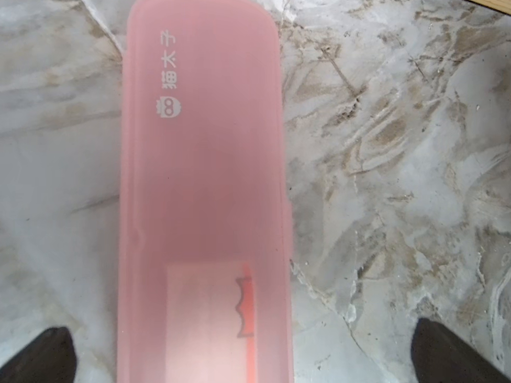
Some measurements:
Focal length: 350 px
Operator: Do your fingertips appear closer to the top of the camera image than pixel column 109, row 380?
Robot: yes
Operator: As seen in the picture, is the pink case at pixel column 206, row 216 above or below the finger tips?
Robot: above
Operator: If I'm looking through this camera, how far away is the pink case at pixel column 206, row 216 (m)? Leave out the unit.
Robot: 0.153
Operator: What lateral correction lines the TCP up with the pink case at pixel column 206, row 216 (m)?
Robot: left 0.016
